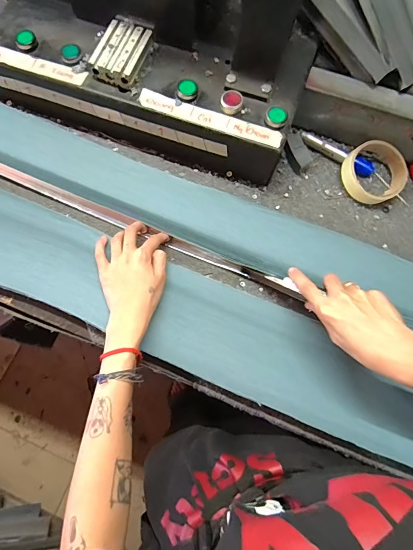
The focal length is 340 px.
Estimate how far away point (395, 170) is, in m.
0.469
